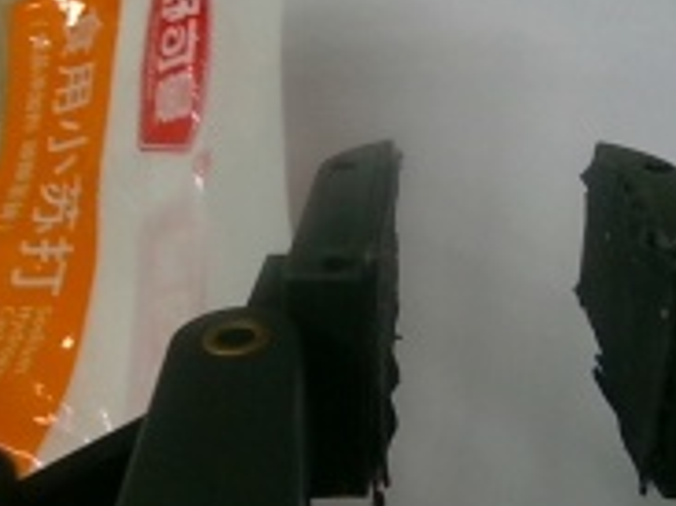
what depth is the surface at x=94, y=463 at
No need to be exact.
7 centimeters

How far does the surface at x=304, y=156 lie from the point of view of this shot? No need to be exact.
21 centimeters

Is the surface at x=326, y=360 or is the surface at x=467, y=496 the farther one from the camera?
The surface at x=467, y=496

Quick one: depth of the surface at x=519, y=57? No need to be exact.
22 centimeters

